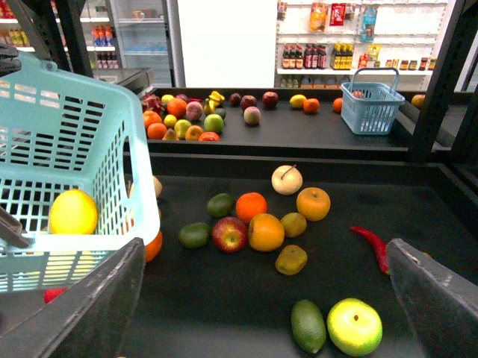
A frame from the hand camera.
[request] How close are the fingertips to the lemon at (73,212), distance-wise, in cm? No need to be exact. Number only.
[reply] 43
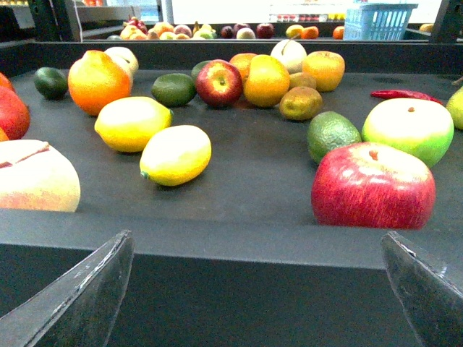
[request] How close are the fingertips to the big red apple at (374,185), distance-wise, in cm? No need to be exact. Number only.
[reply] 12
